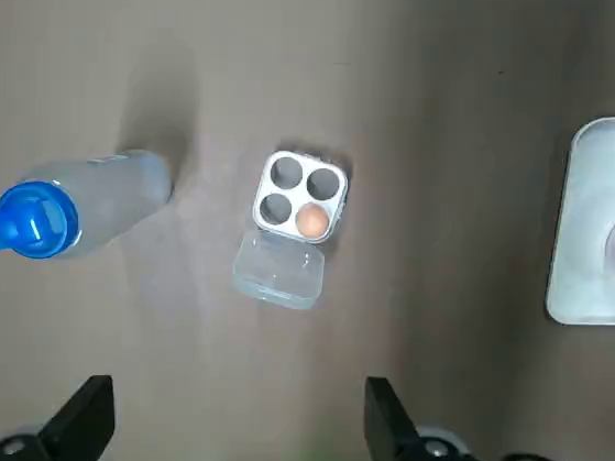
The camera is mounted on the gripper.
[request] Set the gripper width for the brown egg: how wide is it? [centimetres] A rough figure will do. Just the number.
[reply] 4
